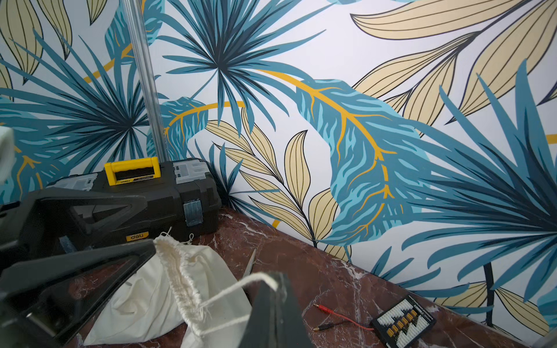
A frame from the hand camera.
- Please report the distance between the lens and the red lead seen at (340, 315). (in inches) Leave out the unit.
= 18
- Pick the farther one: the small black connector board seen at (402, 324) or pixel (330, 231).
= pixel (330, 231)
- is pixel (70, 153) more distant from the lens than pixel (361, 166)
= yes
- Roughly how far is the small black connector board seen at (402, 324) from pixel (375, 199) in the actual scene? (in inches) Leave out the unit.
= 10
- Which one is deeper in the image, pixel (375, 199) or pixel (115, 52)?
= pixel (115, 52)
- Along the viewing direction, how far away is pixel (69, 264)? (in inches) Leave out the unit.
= 5
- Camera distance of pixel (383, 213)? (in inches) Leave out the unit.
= 20
